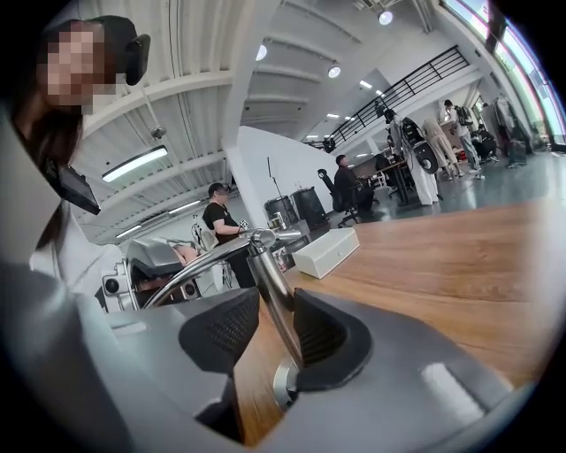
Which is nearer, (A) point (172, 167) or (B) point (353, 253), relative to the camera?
(B) point (353, 253)

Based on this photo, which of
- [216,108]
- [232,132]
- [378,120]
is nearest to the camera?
[216,108]

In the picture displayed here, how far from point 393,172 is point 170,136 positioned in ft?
13.458

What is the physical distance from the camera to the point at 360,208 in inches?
92.23

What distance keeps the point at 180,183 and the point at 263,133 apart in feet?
9.429

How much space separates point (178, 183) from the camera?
123.39 inches

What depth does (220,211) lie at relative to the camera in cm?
131.3

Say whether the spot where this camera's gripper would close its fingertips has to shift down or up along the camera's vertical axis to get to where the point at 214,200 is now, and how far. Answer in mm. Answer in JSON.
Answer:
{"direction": "up", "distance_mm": 303}

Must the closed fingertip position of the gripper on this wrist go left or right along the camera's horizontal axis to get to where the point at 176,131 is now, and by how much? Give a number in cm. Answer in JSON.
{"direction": "left", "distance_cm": 170.6}

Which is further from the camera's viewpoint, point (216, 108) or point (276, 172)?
point (276, 172)

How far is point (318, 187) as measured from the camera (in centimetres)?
398.1

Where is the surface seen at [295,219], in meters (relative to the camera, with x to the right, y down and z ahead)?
(0.335, -0.054, 2.913)

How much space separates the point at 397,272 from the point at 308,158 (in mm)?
4422

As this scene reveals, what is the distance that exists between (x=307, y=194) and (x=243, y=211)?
2828 mm

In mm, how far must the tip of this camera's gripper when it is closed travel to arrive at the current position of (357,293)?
309

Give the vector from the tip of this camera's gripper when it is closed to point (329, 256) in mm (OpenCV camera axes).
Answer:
(181, 68, 345)

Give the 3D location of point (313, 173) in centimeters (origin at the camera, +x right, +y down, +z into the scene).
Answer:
(104.0, -153.2, 400.4)

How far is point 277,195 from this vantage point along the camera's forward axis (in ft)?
10.899

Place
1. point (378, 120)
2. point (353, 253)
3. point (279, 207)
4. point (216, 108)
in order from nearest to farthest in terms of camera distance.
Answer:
point (353, 253) → point (216, 108) → point (279, 207) → point (378, 120)

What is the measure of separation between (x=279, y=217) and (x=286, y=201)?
4.030 ft

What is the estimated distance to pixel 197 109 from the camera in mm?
1424

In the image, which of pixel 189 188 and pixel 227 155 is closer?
pixel 227 155

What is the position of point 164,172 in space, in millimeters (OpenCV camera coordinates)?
(-2561, -1104, 2268)

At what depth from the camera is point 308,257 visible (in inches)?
18.01

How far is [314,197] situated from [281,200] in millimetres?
975

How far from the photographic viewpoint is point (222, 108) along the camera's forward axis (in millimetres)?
1606

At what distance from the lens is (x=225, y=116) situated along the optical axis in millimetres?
1682
